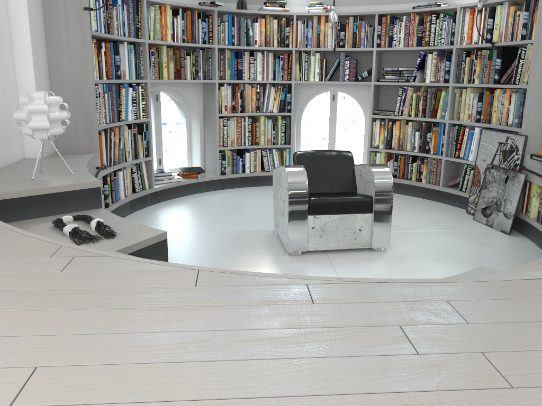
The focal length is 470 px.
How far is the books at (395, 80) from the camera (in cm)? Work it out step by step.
Edge pixels: (377, 81), (410, 79)
Actual span ≈ 38.6 cm
Apparent span = √((410 − 377)² + (81 − 79)²) = 33 px
Distance from the camera = focal length × actual span ÷ apparent span = 470 × 38.6 ÷ 33 = 549.8 cm
